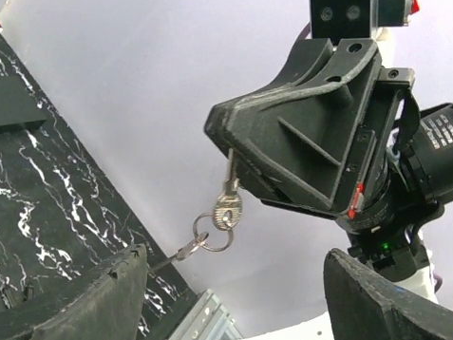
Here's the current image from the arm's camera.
Q1. Quick check: fingertips to the key at (228,201), along the approach axis, how far? [centimetres]
A1. 3.4 cm

